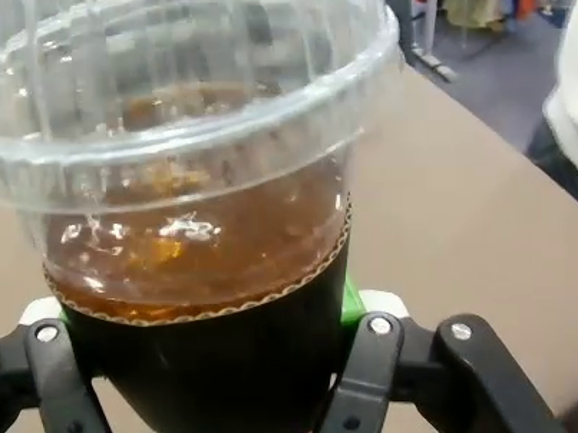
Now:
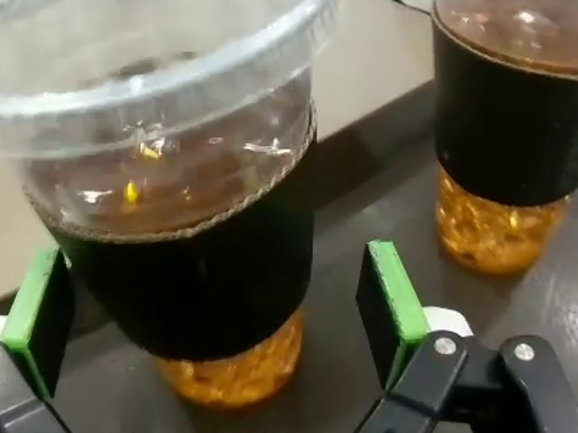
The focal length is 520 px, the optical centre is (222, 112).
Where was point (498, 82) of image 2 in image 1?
out of view
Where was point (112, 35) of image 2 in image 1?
moved
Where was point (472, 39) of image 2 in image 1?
out of view
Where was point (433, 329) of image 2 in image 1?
on the gripper
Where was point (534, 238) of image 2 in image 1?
out of view
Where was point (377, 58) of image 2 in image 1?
[575, 295]
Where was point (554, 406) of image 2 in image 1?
on the gripper
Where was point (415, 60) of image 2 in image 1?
out of view
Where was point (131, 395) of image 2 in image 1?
out of view
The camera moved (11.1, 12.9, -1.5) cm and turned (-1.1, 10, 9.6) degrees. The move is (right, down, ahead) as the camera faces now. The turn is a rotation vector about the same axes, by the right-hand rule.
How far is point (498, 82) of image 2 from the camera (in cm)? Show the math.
Same point in image 1: out of view, so can't triangulate
Depth by eye ≈ 14.3 cm
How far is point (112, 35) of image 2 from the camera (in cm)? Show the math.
Same point in image 1: it moved, so can't triangulate
Depth by eye ≈ 8.2 cm
